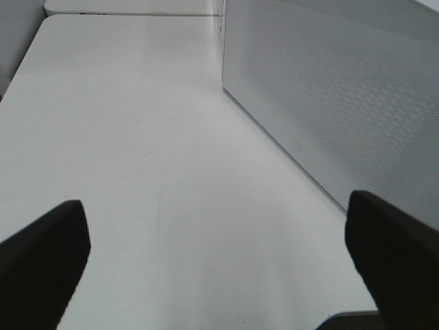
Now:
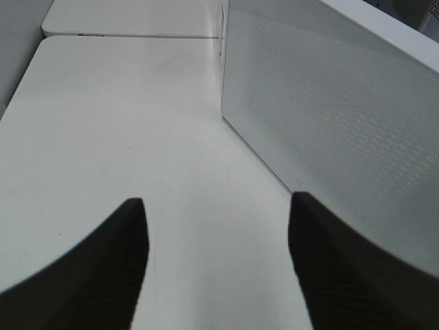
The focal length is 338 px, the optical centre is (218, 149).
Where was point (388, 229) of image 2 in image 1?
[385, 179]
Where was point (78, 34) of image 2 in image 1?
[80, 13]
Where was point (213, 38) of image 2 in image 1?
[214, 15]
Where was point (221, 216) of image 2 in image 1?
[222, 179]
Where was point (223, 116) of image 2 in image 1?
[223, 87]
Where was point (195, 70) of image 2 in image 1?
[196, 46]
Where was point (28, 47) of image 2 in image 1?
[31, 24]
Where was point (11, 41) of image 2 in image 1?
[14, 17]
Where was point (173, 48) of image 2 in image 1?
[174, 25]
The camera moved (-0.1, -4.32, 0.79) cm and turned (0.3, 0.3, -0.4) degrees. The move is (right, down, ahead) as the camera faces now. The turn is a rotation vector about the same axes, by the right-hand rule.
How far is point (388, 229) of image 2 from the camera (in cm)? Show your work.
In image 1: (385, 179)
Lens distortion: small
Corrected for the turn = (385, 179) rotated by (-0.3, -0.3, 0.4) degrees = (383, 182)
Shift in y = 182 - 229 = -47 px
Pixels from centre = 182 - 149 = 33 px
Depth = (focal length * move down - pixels from centre * move ahead) / shift = (338 * (-4.32) - 33 * 0.79) / (-47) = (-1460.16 - 26.07) / (-47) = -1486.23 / (-47) = 31.6 cm
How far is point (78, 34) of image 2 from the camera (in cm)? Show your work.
In image 1: (80, 13)
Lens distortion: small
Corrected for the turn = (80, 13) rotated by (-0.3, -0.3, 0.4) degrees = (79, 14)
Shift in y = 14 - 34 = -20 px
Pixels from centre = 14 - 149 = -135 px
Depth = (focal length * move down - pixels from centre * move ahead) / shift = (338 * (-4.32) - (-135) * 0.79) / (-20) = (-1460.16 - (-106.65)) / (-20) = -1353.51 / (-20) = 67.7 cm
